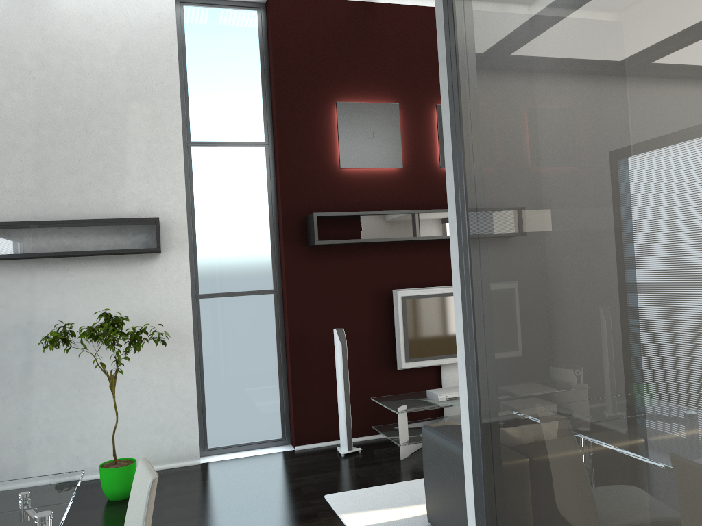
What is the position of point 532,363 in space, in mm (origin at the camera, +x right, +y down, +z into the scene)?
(431, 239, 1444)

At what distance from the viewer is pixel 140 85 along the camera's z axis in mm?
5638

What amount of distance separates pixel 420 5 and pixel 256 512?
5217 millimetres

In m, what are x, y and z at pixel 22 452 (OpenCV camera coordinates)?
(-2.84, 1.64, 5.25)

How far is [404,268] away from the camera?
6338 mm

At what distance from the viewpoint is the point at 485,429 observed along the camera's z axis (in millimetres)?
1677

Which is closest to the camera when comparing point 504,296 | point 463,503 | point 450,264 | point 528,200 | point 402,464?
point 528,200

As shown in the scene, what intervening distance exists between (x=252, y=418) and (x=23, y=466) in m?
2.02

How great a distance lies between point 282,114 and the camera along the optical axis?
6.01 metres

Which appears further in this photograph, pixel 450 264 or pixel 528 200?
pixel 450 264

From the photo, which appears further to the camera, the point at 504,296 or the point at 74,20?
the point at 74,20

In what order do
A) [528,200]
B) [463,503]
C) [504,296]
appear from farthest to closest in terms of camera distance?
[463,503] > [504,296] > [528,200]

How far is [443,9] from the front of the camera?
178 centimetres

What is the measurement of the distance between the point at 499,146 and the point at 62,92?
5055 mm

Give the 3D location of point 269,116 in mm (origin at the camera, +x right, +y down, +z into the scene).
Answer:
(-832, -1494, 6178)

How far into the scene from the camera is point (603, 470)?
1223 millimetres

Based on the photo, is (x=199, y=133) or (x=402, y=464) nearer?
(x=402, y=464)

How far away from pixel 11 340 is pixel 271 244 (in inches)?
96.8

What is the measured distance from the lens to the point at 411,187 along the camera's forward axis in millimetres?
6392

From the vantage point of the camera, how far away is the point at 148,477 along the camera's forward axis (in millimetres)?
2317

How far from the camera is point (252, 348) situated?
607 cm

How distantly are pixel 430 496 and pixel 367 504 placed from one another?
2.34ft

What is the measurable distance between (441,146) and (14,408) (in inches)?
187
